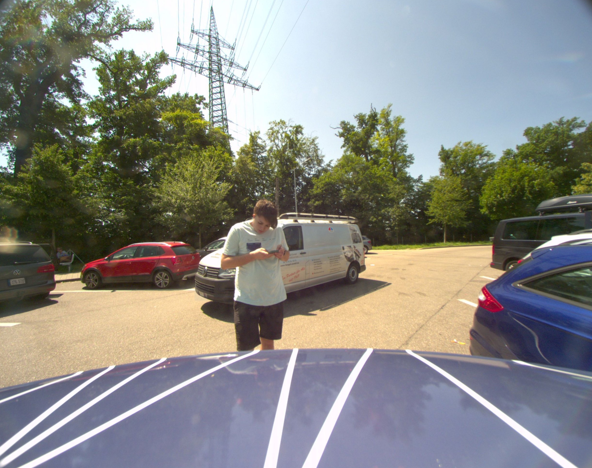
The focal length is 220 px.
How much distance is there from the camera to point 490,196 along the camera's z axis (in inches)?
1024

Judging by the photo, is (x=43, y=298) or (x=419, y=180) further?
(x=419, y=180)

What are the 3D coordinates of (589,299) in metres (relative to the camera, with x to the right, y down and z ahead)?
(1.67, 0.37, 1.24)

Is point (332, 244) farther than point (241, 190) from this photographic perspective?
No

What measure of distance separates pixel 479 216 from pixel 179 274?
1877 inches

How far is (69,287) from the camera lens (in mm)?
8051

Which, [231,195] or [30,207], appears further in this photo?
[231,195]

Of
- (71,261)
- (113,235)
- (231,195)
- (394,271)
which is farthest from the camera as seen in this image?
(231,195)

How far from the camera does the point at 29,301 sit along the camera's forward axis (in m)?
5.31

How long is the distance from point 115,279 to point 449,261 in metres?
15.4

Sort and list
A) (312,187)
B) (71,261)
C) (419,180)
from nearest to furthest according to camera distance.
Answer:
(71,261), (312,187), (419,180)

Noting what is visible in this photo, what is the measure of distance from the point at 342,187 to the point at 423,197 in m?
15.9

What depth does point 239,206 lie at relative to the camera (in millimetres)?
23504

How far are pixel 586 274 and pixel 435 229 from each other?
38776mm

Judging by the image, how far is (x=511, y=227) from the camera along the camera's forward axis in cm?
666

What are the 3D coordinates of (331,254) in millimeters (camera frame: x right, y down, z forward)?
(971, 574, 5993)

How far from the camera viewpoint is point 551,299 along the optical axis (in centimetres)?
140

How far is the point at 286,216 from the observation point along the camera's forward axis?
28604 mm

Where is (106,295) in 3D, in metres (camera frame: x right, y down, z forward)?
(-5.98, 1.94, 6.91)

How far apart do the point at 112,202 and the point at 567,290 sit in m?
30.5

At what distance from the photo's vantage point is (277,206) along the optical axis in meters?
25.6

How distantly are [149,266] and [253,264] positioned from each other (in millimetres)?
6581

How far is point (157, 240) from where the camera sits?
20.4 m
